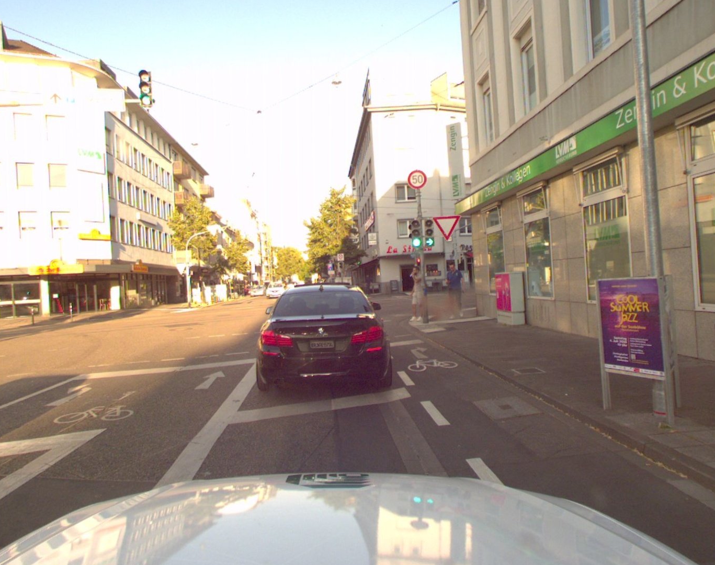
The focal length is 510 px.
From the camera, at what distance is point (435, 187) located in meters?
44.9

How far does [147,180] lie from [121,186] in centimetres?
586

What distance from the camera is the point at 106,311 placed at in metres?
34.0

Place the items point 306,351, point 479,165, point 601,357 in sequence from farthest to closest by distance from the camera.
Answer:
point 479,165 → point 306,351 → point 601,357

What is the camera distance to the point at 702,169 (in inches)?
274

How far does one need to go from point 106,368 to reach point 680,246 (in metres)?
9.70

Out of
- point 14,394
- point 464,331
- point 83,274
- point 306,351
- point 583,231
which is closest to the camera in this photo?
point 306,351

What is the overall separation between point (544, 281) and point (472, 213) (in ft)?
15.2

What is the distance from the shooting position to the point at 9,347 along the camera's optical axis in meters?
14.2

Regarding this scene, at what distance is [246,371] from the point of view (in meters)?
8.64

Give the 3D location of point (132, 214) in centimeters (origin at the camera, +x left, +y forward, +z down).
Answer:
(1771, 3842, -528)

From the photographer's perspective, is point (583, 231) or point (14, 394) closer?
point (14, 394)

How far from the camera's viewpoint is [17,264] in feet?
98.0

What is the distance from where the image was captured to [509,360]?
819 centimetres

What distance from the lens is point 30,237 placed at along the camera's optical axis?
30.4m

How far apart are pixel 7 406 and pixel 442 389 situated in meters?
5.83

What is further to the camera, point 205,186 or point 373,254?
point 205,186

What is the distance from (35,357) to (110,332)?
5.83m

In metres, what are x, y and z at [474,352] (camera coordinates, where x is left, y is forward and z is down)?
(-2.01, 9.07, 1.21)

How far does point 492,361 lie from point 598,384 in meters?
2.07

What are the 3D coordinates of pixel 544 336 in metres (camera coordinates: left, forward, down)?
(-3.70, 10.50, 1.06)

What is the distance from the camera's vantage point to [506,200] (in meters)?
13.9

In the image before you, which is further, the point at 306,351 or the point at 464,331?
the point at 464,331
